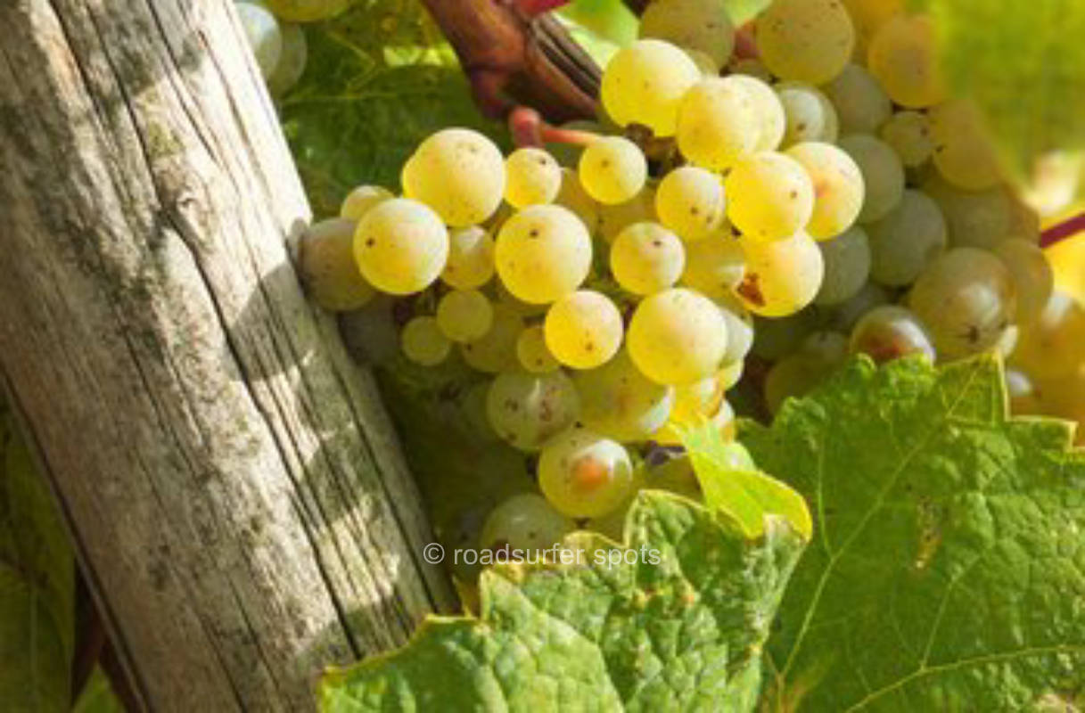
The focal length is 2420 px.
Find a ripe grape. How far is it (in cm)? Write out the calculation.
Position in the image: (543, 253)
Opposite edges: (511, 292), (574, 214)
Span in the image = √((574 - 511)² + (292 - 214)²) = 100 px
Actual span ≈ 1.4 cm
Depth = focal length × actual span / span in the image = 2420 × 1.4 / 100 = 33.9 cm
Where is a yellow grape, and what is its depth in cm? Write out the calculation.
Position in the image: (456, 176)
Opposite edges: (410, 158), (504, 194)
Span in the image = √((504 - 410)² + (194 - 158)²) = 101 px
Actual span ≈ 1.4 cm
Depth = focal length × actual span / span in the image = 2420 × 1.4 / 101 = 33.5 cm
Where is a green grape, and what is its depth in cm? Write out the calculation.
Position in the image: (965, 300)
Opposite edges: (951, 358), (975, 249)
Span in the image = √((975 - 951)² + (358 - 249)²) = 112 px
Actual span ≈ 1.7 cm
Depth = focal length × actual span / span in the image = 2420 × 1.7 / 112 = 36.7 cm
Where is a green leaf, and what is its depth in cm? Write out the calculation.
Position in the image: (600, 625)
Opposite edges: (320, 700), (789, 573)
Span in the image = √((789 - 320)² + (700 - 573)²) = 486 px
Actual span ≈ 6.4 cm
Depth = focal length × actual span / span in the image = 2420 × 6.4 / 486 = 31.9 cm
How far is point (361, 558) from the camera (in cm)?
33.1
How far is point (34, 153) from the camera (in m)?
0.311
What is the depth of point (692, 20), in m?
0.367
